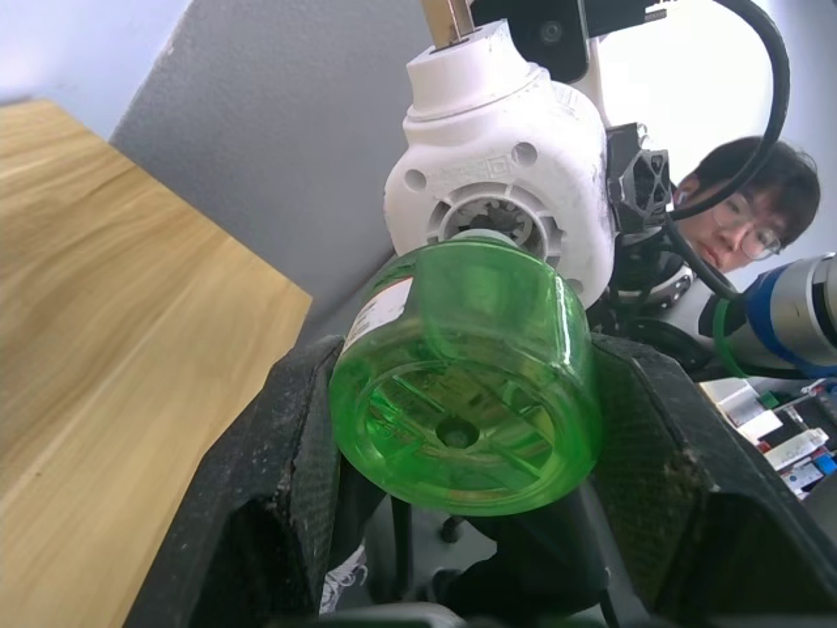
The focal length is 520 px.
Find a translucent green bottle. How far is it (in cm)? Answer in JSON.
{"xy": [463, 395], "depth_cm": 7.9}
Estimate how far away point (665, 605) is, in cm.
6.4
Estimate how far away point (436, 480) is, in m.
0.090
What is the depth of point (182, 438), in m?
0.309
